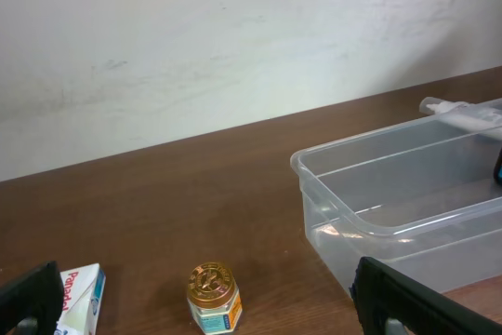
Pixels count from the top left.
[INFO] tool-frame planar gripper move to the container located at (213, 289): 0.2 cm right, then 11.7 cm down
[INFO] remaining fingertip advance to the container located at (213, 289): 9.9 cm
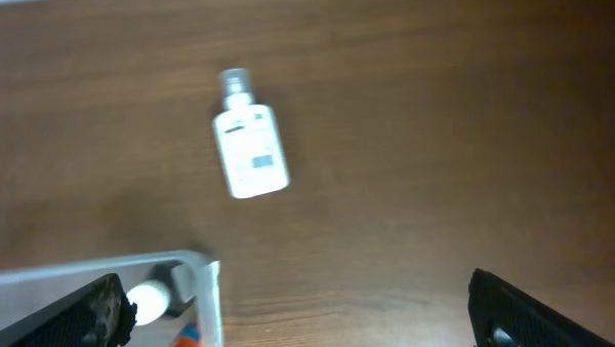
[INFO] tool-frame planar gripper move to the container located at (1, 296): 31.8 cm left, then 21.0 cm down
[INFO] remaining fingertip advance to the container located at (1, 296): 20.4 cm
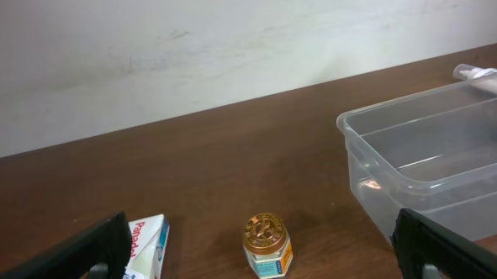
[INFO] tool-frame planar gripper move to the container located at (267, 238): 0.2 cm right, then 11.7 cm down
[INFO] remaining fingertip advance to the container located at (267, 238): 9.9 cm
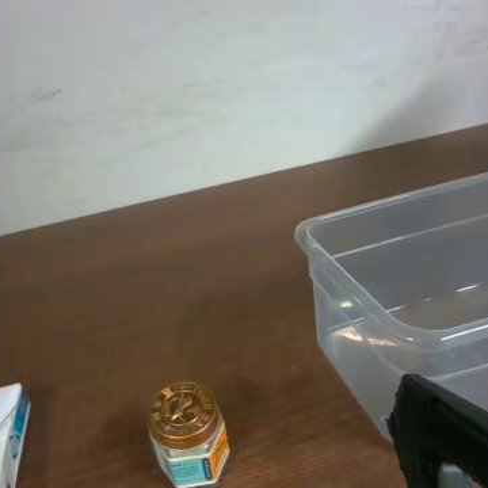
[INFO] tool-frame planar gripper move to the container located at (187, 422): 0.2 cm right, then 11.7 cm down
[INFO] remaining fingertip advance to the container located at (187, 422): 9.9 cm
